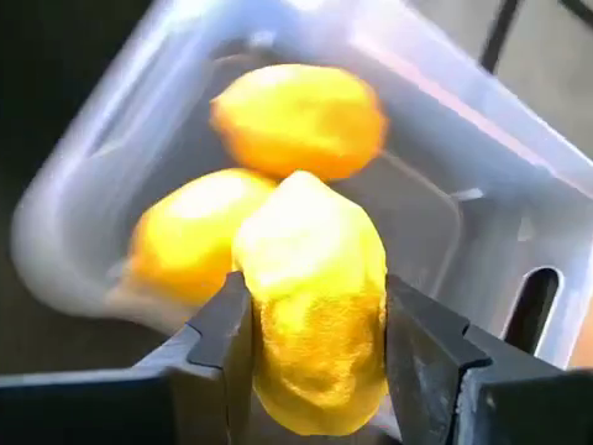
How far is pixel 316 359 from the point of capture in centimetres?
9.0

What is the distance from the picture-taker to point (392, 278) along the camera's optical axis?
0.10 m

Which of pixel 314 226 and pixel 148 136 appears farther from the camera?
pixel 148 136

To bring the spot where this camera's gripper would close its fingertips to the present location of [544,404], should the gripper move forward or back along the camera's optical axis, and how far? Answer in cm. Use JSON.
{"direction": "back", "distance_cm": 6.3}

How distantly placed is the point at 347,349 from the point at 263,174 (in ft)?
0.32

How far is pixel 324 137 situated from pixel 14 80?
0.466 feet

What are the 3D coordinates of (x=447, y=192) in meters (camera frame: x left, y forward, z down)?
(-0.089, 0.239, -0.018)

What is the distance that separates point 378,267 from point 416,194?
0.490 feet

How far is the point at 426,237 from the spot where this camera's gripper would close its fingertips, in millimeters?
143

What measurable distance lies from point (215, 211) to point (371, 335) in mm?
77

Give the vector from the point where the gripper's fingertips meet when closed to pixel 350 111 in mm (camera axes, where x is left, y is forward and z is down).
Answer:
(-15, 64, -66)

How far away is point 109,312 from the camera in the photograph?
18.4 centimetres

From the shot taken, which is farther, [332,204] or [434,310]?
[332,204]

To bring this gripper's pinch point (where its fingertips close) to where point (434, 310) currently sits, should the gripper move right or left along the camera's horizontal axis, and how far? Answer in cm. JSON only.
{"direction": "right", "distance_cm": 1.9}

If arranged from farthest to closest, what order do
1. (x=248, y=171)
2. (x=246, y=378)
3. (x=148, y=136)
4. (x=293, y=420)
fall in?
(x=148, y=136) > (x=248, y=171) > (x=293, y=420) > (x=246, y=378)

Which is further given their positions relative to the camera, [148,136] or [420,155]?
[420,155]

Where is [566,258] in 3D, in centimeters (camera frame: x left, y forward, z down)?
(-12.4, 18.6, 1.7)

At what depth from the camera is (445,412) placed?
68 millimetres

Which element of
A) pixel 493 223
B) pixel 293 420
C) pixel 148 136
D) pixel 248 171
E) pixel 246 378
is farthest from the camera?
pixel 493 223

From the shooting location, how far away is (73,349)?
17.9cm

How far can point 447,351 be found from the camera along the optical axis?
6.6 cm

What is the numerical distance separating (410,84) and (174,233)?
0.12 metres

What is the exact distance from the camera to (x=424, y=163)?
230mm

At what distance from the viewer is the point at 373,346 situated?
0.301ft

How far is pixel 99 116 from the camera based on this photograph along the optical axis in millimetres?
187

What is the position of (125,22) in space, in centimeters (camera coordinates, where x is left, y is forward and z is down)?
(8.4, 19.3, -9.8)

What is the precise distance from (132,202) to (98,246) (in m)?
0.03
